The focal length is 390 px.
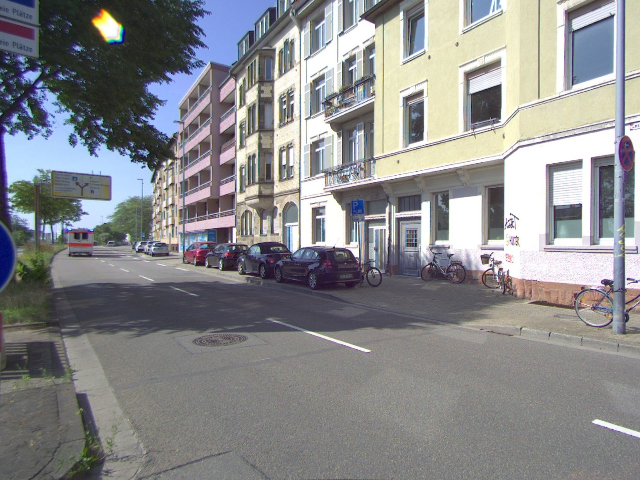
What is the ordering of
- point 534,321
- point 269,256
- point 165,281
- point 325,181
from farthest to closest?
point 325,181 → point 269,256 → point 165,281 → point 534,321

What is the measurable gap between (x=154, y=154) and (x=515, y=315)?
13.1 metres

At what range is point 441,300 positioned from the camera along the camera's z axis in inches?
414

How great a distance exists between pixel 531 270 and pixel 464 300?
1978 millimetres

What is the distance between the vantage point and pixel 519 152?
10.5m

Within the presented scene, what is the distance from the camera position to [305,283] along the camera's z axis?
46.4 ft

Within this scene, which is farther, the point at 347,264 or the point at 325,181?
the point at 325,181

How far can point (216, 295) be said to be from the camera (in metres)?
11.6

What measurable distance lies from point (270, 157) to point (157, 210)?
179ft

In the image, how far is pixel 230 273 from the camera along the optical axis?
741 inches

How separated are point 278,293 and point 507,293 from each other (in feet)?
21.9

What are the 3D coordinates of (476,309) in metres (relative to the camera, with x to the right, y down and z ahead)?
(3.69, 1.57, 9.07)

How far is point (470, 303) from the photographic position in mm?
9822

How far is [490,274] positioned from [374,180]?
275 inches

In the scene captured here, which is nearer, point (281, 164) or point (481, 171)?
point (481, 171)

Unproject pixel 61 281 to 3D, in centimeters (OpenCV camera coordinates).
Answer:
(-957, 148, 1520)

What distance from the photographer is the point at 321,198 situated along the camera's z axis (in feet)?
71.7

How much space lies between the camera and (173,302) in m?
10.3

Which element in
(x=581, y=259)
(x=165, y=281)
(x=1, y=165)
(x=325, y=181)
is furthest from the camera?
(x=325, y=181)

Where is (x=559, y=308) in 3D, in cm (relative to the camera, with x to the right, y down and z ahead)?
(544, 150, 865)

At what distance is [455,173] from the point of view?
14387 mm

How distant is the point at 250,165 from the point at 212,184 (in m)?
10.3

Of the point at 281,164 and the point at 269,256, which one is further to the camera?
the point at 281,164
